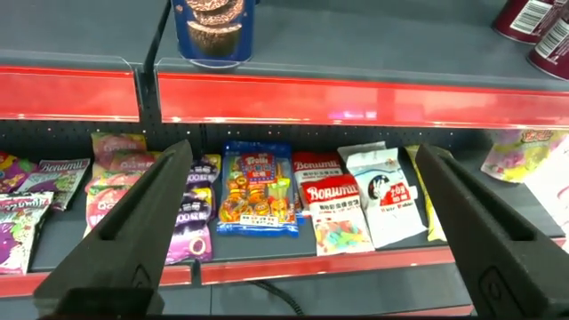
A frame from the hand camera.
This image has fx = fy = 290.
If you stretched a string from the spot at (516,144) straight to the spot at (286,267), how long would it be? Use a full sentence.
Measured point to point, the spot at (516,144) and the spot at (286,267) are 664 millimeters apart.
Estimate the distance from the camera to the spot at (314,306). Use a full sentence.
The camera is separated from the spot at (314,306) by 909 millimeters.
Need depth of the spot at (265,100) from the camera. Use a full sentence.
From where the picture was taken, the spot at (265,100) is about 254 millimeters away.
